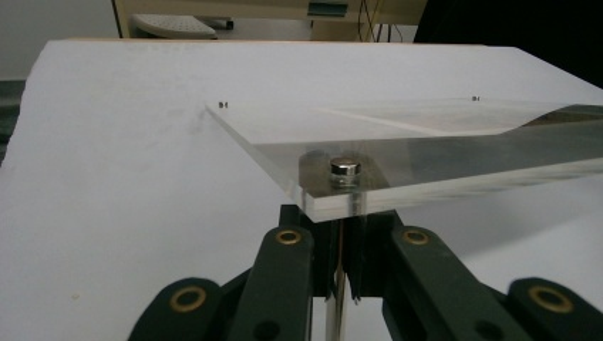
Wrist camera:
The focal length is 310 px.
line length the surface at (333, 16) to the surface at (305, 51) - 48 inches
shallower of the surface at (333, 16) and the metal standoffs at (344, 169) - the metal standoffs at (344, 169)
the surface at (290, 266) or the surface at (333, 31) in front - the surface at (290, 266)
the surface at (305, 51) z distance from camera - 17 inches
